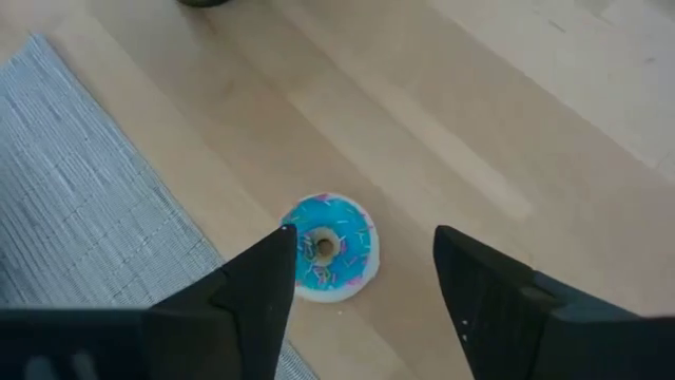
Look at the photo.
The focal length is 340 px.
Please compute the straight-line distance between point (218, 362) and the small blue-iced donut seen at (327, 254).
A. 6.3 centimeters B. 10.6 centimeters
B
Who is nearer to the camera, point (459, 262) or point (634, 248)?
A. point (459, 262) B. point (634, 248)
A
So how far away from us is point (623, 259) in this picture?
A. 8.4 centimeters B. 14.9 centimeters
B
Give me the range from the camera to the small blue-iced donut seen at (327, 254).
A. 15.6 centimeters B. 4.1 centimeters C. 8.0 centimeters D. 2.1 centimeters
A
